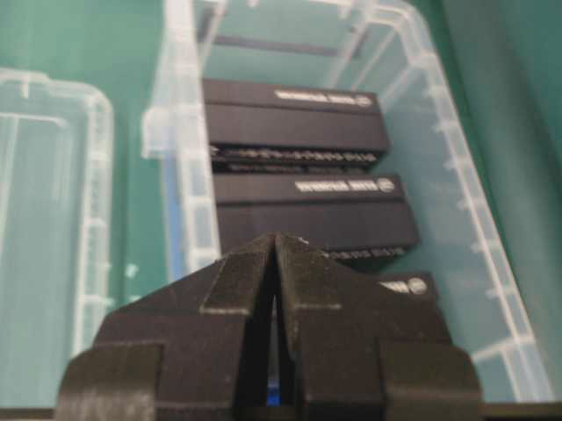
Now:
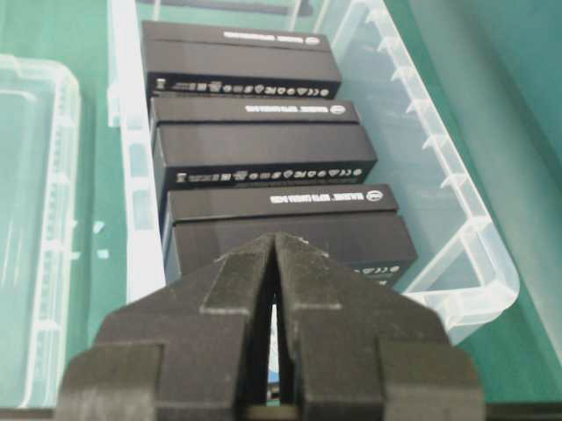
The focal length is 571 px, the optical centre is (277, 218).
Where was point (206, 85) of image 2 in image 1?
[257, 152]
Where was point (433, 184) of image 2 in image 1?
[479, 290]
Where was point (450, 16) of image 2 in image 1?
[485, 42]
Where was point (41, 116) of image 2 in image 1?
[74, 143]
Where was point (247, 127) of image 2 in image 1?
[299, 209]
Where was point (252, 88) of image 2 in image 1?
[301, 154]
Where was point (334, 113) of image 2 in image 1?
[383, 191]
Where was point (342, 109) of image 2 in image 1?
[391, 186]
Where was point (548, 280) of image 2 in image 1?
[554, 336]
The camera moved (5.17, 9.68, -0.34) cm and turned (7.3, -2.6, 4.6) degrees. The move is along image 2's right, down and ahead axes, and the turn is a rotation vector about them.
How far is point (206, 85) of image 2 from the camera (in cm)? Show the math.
Same point in image 1: (257, 152)
Lens distortion: small
Corrected for the turn = (257, 152) rotated by (-7.3, 2.6, -4.6) degrees = (281, 226)
Parallax in y = 226 - 85 = 141 px
Pixels from centre = 226 - 218 = 8 px
Depth = (focal length × move down - pixels from centre × move ahead) / parallax = (571 × 9.68 - 8 × (-0.34)) / 141 = (5527.28 - (-2.72)) / 141 = 5530 / 141 = 39.2 cm
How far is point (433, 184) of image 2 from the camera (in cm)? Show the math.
Same point in image 1: (479, 290)
Lens distortion: small
Corrected for the turn = (479, 290) rotated by (-7.3, 2.6, -4.6) degrees = (522, 349)
Parallax in y = 349 - 184 = 165 px
Pixels from centre = 349 - 218 = 131 px
Depth = (focal length × move down - pixels from centre × move ahead) / parallax = (571 × 9.68 - 131 × (-0.34)) / 165 = (5527.28 - (-44.54)) / 165 = 5571.82 / 165 = 33.8 cm
